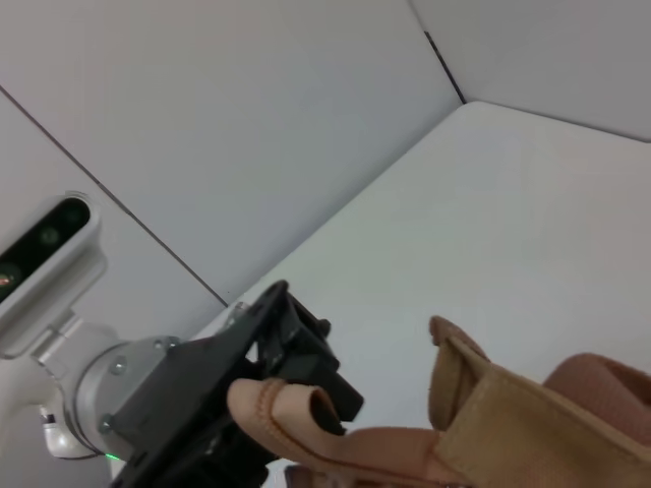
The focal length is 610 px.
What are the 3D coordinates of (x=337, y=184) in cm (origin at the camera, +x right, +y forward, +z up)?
(0.6, 78.2, 7.7)

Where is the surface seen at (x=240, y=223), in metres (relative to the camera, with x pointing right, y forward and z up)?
(-0.112, 0.749, 0.027)

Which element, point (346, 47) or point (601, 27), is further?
point (346, 47)

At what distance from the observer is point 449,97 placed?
2.614 feet

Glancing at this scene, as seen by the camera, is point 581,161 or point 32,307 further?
point 581,161

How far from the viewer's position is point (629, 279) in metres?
0.457

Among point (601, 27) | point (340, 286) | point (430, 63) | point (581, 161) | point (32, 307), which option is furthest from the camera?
point (430, 63)

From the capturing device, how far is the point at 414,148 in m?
0.774

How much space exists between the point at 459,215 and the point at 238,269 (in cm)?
29.2

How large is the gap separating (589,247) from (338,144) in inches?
13.97

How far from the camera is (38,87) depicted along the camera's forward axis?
24.02 inches

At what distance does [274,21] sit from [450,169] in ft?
0.833

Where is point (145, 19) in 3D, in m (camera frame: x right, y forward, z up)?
(-0.189, 0.629, 0.229)

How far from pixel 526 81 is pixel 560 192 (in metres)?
0.148

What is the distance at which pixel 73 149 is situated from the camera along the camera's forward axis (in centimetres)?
64.4

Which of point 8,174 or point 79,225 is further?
point 8,174

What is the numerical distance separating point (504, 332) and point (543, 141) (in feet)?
0.787

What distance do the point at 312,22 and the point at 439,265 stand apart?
31.8 cm

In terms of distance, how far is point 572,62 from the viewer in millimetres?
566

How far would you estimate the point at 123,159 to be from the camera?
26.28 inches

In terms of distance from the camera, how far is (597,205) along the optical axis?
1.726 ft

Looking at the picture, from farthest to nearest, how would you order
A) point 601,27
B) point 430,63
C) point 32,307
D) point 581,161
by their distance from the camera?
1. point 430,63
2. point 581,161
3. point 601,27
4. point 32,307

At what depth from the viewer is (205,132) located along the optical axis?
0.694 metres
